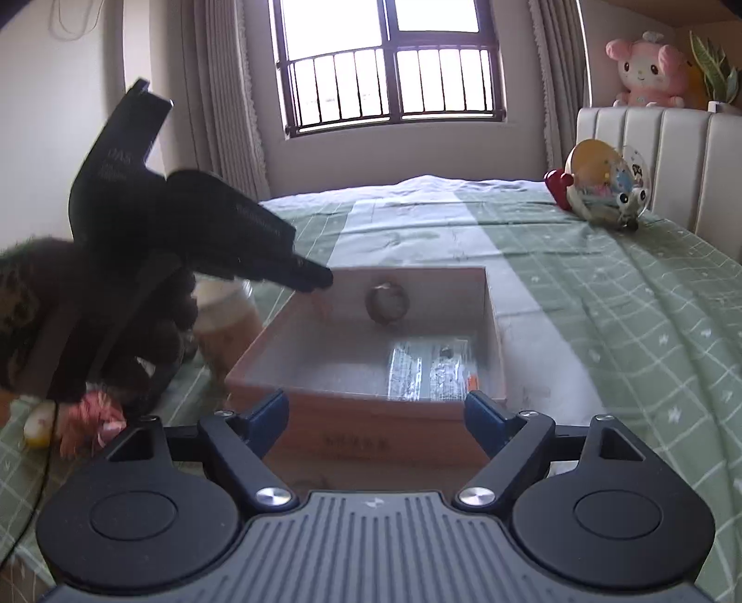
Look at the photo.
Question: If the lidded cup tows the brown tape roll behind it, which way is the pair heading in the image, right or left?
Answer: left

Question: If you were aiming the camera, would you swing it right or left to put the lidded cup dead centre?
Answer: left

